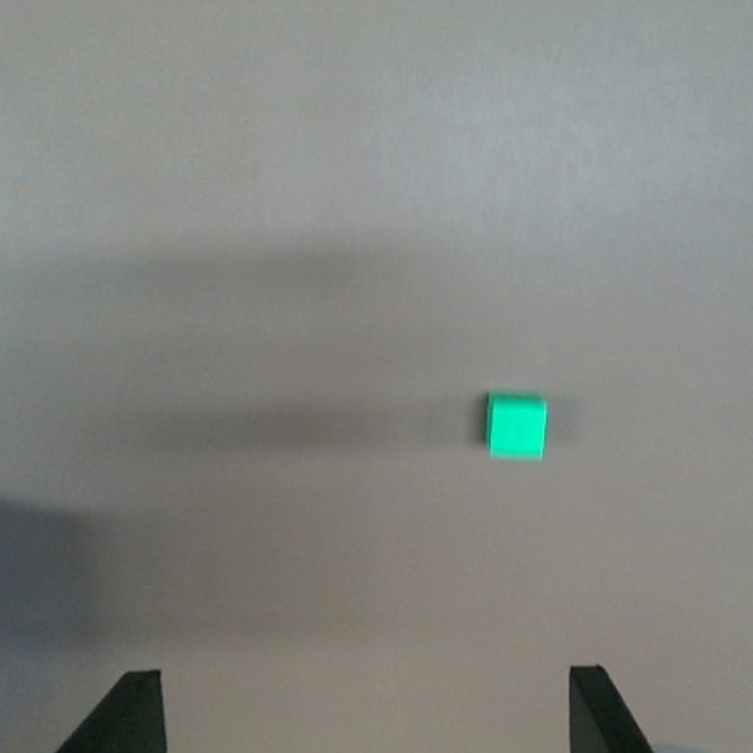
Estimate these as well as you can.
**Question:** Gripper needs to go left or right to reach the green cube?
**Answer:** right

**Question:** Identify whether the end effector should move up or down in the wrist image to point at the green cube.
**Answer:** up

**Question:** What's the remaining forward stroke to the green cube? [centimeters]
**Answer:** 29.6 centimetres

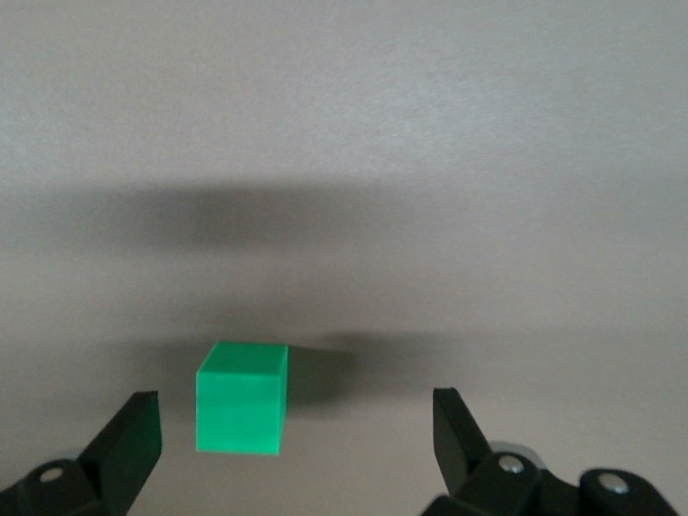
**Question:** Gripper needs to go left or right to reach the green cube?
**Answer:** left

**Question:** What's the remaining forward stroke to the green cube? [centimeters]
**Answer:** 2.7 centimetres

